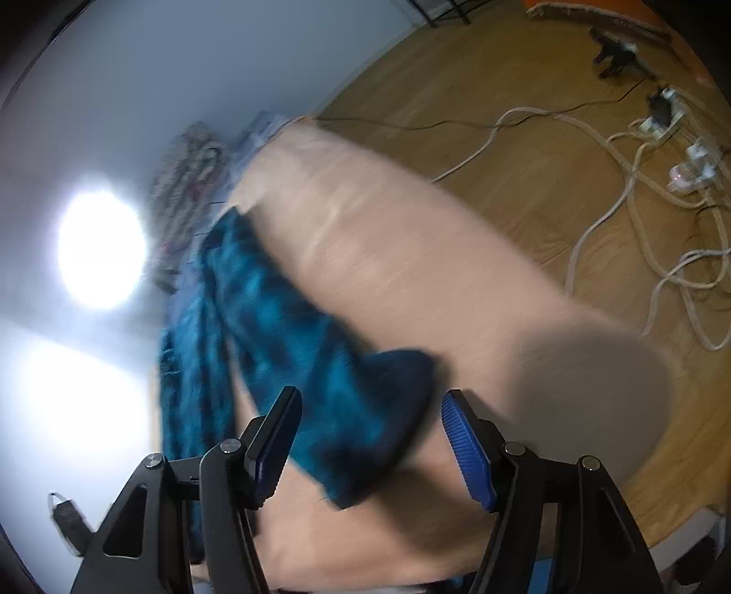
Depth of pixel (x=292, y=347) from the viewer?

19.7 centimetres

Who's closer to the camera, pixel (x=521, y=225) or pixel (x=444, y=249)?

pixel (x=444, y=249)

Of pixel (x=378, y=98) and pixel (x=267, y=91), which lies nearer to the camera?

pixel (x=378, y=98)

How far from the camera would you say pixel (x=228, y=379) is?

30.6 centimetres

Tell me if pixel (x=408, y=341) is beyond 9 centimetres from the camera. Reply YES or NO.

YES

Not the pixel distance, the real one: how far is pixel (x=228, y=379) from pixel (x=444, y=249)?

27.9 centimetres

